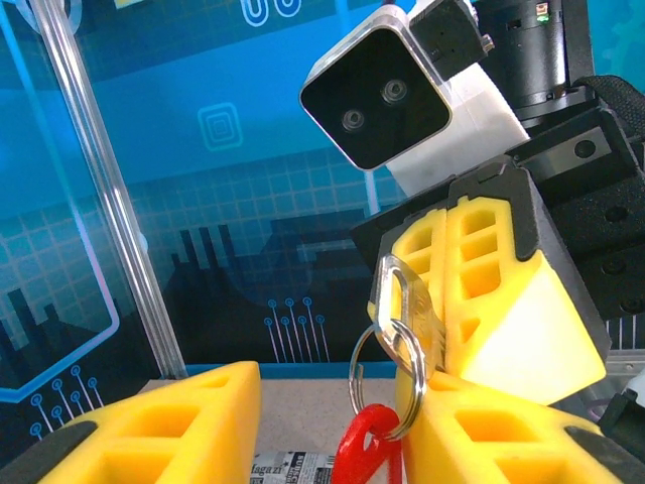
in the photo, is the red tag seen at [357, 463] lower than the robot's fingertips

yes

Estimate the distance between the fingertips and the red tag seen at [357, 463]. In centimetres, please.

about 2.2 cm

